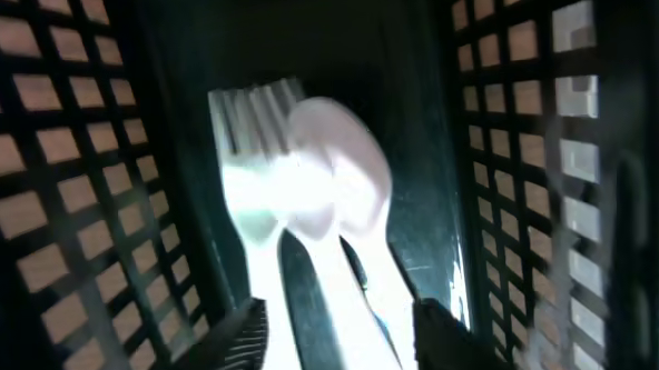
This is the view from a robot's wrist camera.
depth of the spot at (535, 93)
In mm, please. Answer in JSON.
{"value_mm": 79}
Is it the spot at (67, 340) or the spot at (397, 129) that's closer to the camera? Answer in JSON.
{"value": "spot at (67, 340)"}
At what distance from the camera does the spot at (395, 8) appear? In mm, please. Answer in JSON.
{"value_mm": 124}
